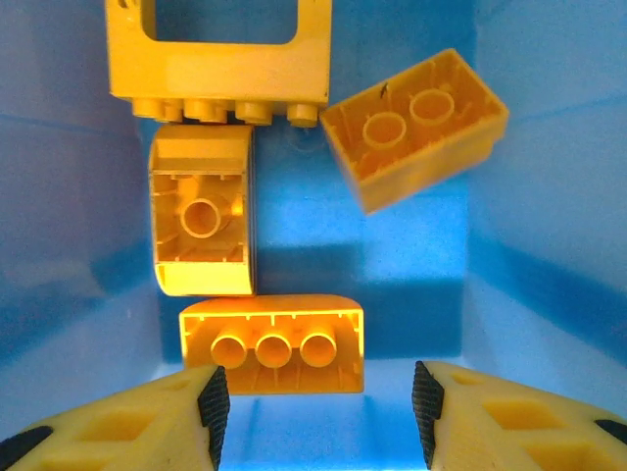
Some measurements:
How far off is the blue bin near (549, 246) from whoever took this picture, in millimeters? 103 millimeters.
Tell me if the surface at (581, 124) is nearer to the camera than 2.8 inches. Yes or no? No.
